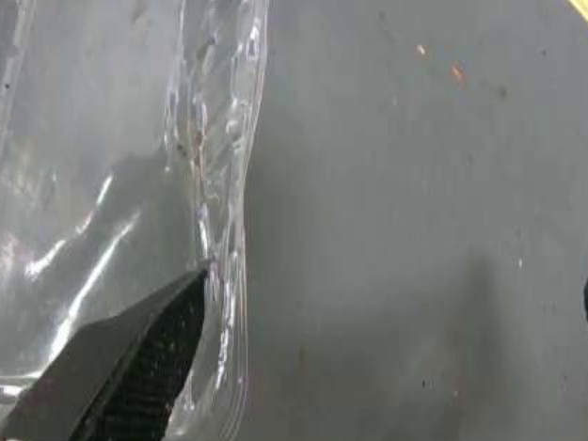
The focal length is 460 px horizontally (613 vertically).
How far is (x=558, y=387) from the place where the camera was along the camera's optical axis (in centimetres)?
14.5

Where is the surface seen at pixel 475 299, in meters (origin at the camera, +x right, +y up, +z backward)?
(0.064, -0.021, -0.152)

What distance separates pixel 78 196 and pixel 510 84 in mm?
165

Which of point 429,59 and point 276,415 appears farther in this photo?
point 429,59

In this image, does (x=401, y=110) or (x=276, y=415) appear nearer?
(x=276, y=415)

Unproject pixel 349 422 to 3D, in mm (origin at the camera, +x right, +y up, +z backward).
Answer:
(17, -47, -136)

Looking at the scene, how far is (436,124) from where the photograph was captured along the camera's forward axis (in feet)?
0.570

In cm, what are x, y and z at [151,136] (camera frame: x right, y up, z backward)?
(-4.6, 2.0, -16.0)

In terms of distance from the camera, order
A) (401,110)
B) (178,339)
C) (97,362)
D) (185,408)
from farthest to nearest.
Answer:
(401,110)
(185,408)
(178,339)
(97,362)

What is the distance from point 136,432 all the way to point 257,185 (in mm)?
82

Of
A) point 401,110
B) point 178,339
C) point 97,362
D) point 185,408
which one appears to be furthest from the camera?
point 401,110

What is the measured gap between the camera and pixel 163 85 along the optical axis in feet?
0.548

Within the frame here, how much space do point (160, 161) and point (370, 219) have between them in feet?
0.235

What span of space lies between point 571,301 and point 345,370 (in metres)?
0.089

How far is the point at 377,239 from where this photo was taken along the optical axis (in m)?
0.156

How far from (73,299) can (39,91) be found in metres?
0.056

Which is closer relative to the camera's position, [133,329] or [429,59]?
[133,329]

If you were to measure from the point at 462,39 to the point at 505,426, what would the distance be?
0.119 metres

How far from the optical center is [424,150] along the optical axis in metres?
0.169

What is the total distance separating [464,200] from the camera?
16.4 cm

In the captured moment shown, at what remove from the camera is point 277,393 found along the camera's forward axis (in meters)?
0.137

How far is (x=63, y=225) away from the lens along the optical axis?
0.148m

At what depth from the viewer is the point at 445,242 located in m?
0.158
